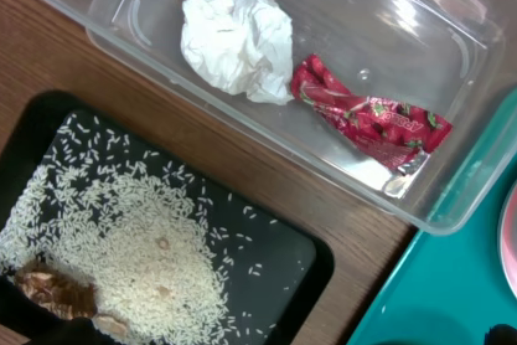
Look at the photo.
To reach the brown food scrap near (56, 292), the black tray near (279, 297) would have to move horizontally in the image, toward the left.
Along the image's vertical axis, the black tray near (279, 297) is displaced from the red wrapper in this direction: down.
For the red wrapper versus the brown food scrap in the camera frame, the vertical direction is up.
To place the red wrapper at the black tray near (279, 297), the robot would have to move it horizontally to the left in the image.
